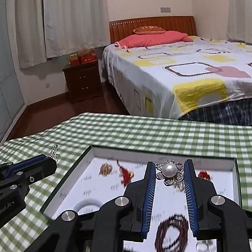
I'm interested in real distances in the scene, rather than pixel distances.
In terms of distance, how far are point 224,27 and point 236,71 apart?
1.716 metres

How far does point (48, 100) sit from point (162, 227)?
2.638m

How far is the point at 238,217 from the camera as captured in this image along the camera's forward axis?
0.054m

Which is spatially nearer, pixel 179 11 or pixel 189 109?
pixel 189 109

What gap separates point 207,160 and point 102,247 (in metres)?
0.317

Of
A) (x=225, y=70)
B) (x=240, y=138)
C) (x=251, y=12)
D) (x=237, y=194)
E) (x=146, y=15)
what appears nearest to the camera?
(x=237, y=194)

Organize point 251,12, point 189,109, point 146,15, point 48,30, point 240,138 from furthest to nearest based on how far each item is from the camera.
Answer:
point 146,15
point 48,30
point 251,12
point 189,109
point 240,138

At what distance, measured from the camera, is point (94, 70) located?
7.107 feet

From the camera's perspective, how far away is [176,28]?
2424mm

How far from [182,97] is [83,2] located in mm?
2251

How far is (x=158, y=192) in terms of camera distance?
1.023 ft

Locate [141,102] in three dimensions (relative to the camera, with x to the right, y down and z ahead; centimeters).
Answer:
(7.7, -11.8, 91.5)

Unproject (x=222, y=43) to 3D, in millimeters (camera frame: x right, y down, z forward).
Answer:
(1068, -979, 1683)

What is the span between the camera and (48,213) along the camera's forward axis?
293mm

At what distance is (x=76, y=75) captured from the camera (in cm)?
214.0

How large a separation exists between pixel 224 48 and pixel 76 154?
4.973ft

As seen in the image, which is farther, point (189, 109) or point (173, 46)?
point (173, 46)

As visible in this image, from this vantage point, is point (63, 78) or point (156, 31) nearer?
point (156, 31)

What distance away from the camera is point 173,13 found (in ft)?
7.781

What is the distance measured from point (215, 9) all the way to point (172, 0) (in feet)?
2.467

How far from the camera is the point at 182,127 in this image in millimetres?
517

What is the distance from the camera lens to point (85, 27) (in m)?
2.128

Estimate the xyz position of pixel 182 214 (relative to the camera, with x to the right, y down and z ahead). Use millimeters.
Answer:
(83, 142, 248)
